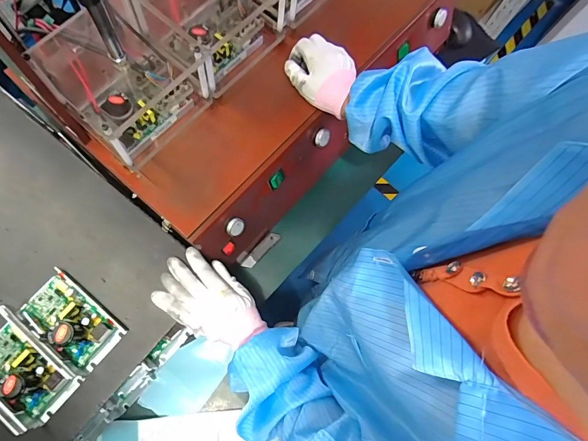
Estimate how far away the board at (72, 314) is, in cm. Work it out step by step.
Edge pixels: (36, 292), (105, 356)
Real span ~ 11.8 cm
Span in pixels = sqrt((105 - 36)**2 + (356 - 292)**2) = 94 px
Focal length ~ 340 px
Distance = focal length * real span / span in pixels = 340 * 11.8 / 94 = 42.7 cm
